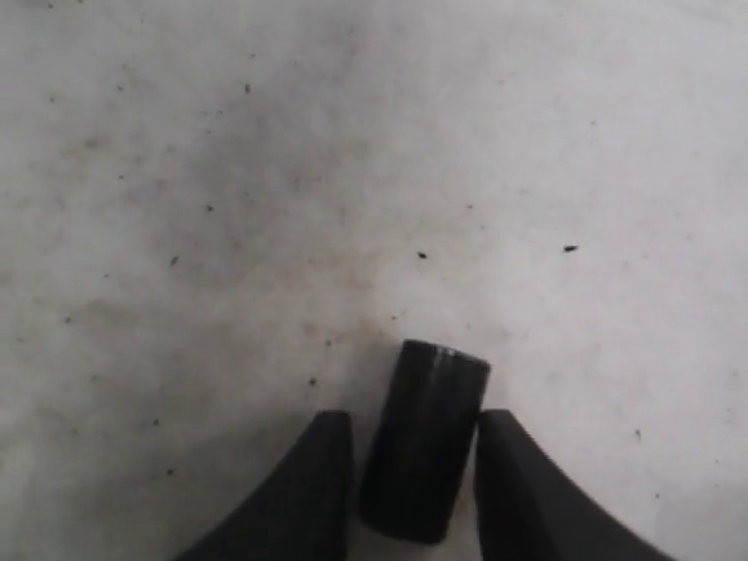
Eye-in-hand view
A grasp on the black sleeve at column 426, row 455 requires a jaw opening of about 0.017 m.
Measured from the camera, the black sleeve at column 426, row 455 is 0.109 m away.
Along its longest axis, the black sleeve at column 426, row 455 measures 0.034 m.
